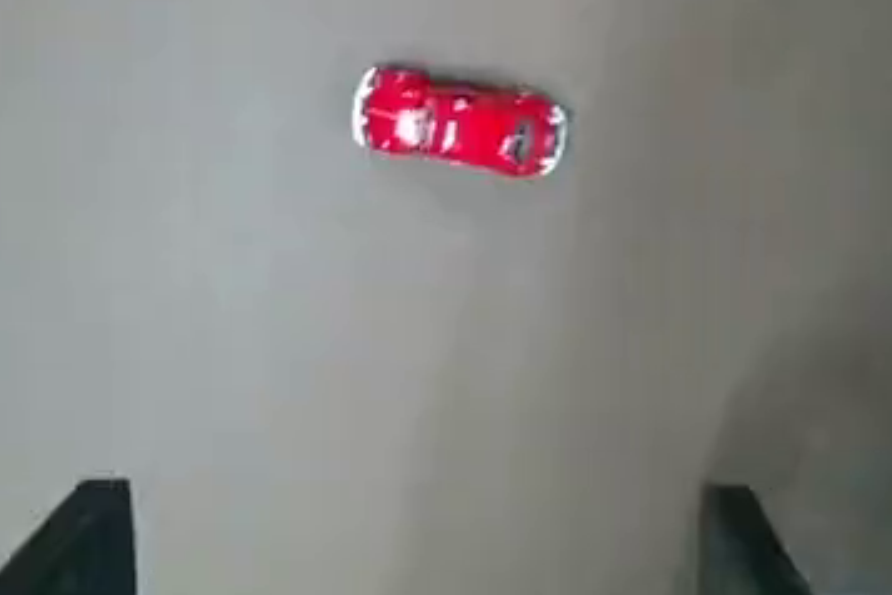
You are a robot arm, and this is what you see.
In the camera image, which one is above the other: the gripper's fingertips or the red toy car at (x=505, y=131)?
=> In the camera image, the red toy car at (x=505, y=131) is above the gripper's fingertips.
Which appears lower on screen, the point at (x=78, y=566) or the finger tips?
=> In the camera image, the point at (x=78, y=566) appears lower than the finger tips.
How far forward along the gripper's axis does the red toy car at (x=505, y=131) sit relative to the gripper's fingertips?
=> It's 14.8 inches.
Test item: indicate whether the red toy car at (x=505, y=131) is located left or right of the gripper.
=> For the red toy car at (x=505, y=131), it's right.
